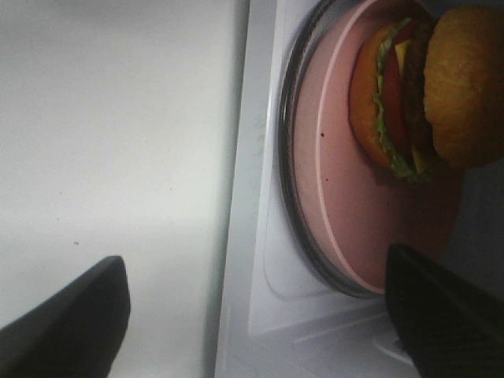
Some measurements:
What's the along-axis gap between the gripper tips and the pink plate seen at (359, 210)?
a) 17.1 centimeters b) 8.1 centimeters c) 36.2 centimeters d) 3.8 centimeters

a)

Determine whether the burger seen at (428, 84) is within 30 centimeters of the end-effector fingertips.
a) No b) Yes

b)

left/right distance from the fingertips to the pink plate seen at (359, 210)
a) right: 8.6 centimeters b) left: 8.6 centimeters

a)

